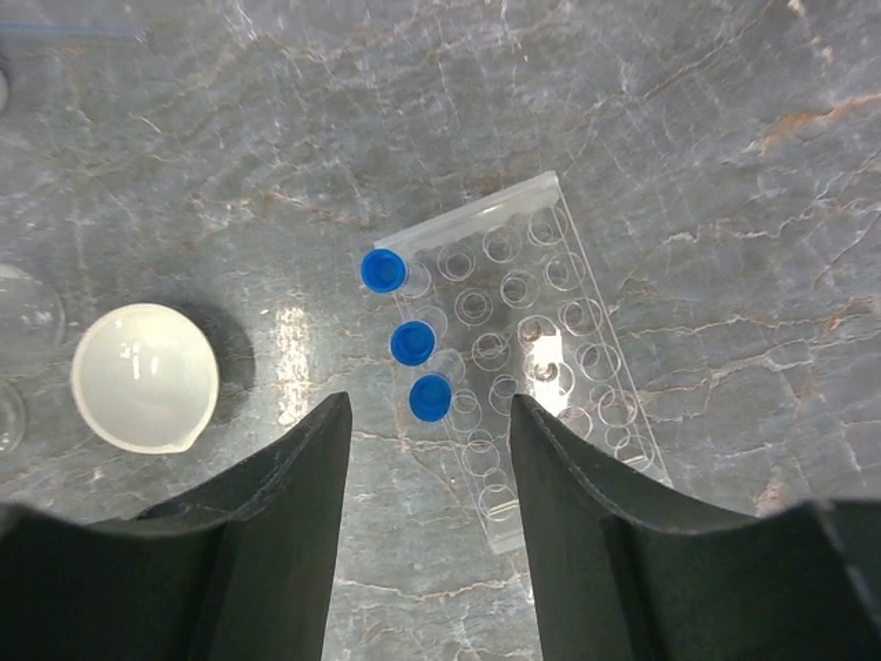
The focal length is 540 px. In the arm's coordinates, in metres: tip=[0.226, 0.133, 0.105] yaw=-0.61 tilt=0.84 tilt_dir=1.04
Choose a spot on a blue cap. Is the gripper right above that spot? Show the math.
Blue cap: pixel (432, 391)
Spot straight below the gripper: (434, 401)
Gap right in the image ~ -0.001 m
Gap up in the image ~ 0.003 m
Image right, in the arm's axes = (cos(yaw), sin(yaw)) = (cos(-0.61), sin(-0.61)) = (0.820, -0.573)
Image up, in the arm's axes = (-sin(yaw), cos(yaw)) = (0.573, 0.820)
Move = gap right * image right + gap up * image up = -0.001 * (0.820, -0.573) + 0.003 * (0.573, 0.820) = (0.001, 0.003) m
Target = tip + move = (0.226, 0.133) + (0.001, 0.003) = (0.227, 0.136) m
Length of the move = sqrt(0.001**2 + 0.003**2) = 0.003 m
Lined up (within 0.02 m)? 0.003 < 0.02, so yes
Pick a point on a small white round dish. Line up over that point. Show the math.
Small white round dish: pixel (145, 379)
Spot straight below the gripper: (434, 401)
Gap right in the image ~ -0.137 m
Gap up in the image ~ -0.002 m
Image right, in the arm's axes = (cos(yaw), sin(yaw)) = (cos(-0.61), sin(-0.61)) = (0.820, -0.573)
Image up, in the arm's axes = (-sin(yaw), cos(yaw)) = (0.573, 0.820)
Move = gap right * image right + gap up * image up = -0.137 * (0.820, -0.573) + (-0.002) * (0.573, 0.820) = (-0.113, 0.077) m
Target = tip + move = (0.226, 0.133) + (-0.113, 0.077) = (0.113, 0.210) m
Length of the move = sqrt((-0.113)**2 + 0.077**2) = 0.137 m
Lined up before moving (within 0.02 m)? 0.137 >= 0.02, so no
